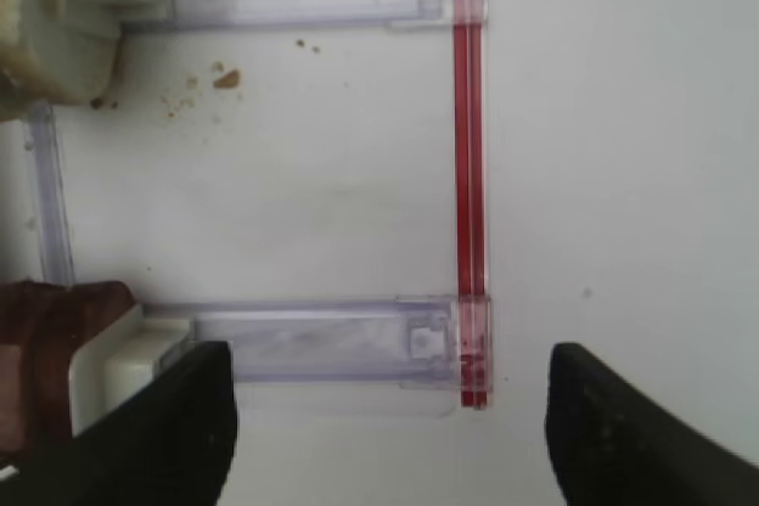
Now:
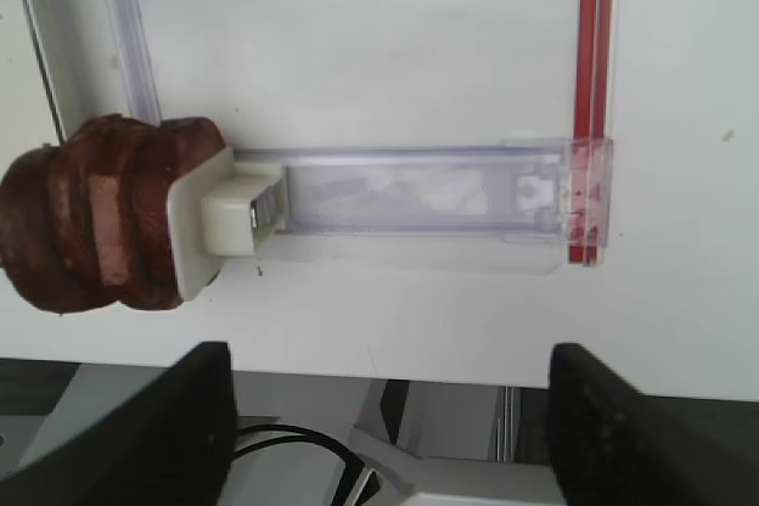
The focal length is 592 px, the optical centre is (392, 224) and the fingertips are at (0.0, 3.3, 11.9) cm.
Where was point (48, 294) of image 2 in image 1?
out of view
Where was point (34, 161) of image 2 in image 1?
out of view
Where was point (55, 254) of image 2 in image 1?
out of view
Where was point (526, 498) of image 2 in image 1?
out of view
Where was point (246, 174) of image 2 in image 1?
[154, 330]
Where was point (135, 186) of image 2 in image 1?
[39, 354]
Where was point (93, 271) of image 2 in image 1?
out of view
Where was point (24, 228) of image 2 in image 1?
out of view
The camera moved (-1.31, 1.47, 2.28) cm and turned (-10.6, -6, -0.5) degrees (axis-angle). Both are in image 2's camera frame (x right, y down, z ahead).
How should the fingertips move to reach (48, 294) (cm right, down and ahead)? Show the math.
Match in image 1: out of view, so can't triangulate
Estimated depth ≈ 18.0 cm
Right of the camera = (x - centre x) · depth / focal length = (48 - 392) · 18.0 / 592 = -10.5 cm
Down from the camera = (y - centre y) · depth / focal length = (294 - 224) · 18.0 / 592 = 2.1 cm
Offset = (right, down, depth) - fingertips = (-10.5, 2.1, 18.0) - (0.0, 3.3, 11.9) = (-10.5, -1.2, 6.1) cm
Would the fingertips close on that exact spot? no
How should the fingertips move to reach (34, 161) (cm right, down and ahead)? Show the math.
Match in image 1: out of view, so can't triangulate
Estimated depth ≈ 17.9 cm
Right of the camera = (x - centre x) · depth / focal length = (34 - 392) · 17.9 / 592 = -10.8 cm
Down from the camera = (y - centre y) · depth / focal length = (161 - 224) · 17.9 / 592 = -1.9 cm
Offset = (right, down, depth) - fingertips = (-10.8, -1.9, 17.9) - (0.0, 3.3, 11.9) = (-10.8, -5.2, 6.0) cm
Would the fingertips close on that exact spot? no
